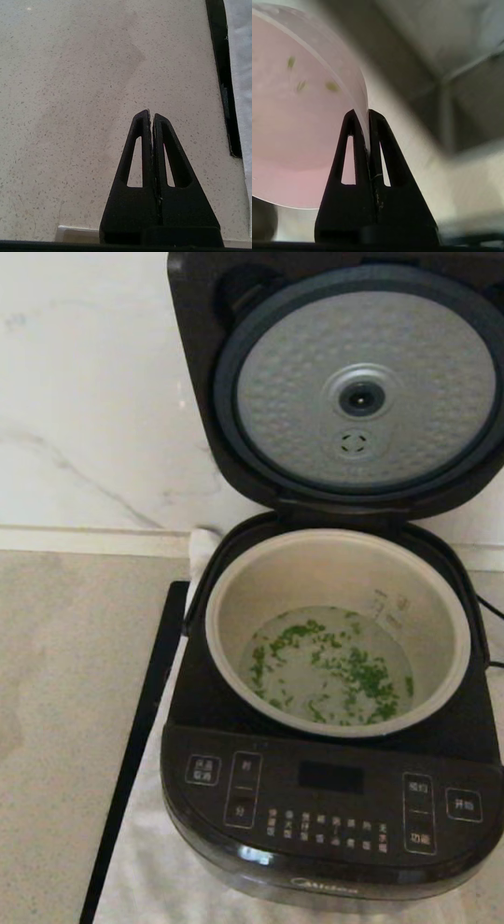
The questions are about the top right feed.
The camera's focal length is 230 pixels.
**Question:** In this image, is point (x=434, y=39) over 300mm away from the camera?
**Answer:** Yes.

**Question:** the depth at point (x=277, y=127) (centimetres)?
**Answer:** I'd estimate 18.7cm.

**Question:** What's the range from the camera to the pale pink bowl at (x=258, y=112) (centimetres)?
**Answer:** About 18.1cm.

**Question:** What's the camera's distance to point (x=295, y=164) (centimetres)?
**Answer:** Roughly 19.2cm.

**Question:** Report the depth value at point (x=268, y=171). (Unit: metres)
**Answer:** The camera is 0.187m from point (x=268, y=171).

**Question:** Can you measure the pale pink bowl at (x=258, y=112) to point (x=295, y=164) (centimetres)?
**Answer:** About 5.6cm, straight-line.

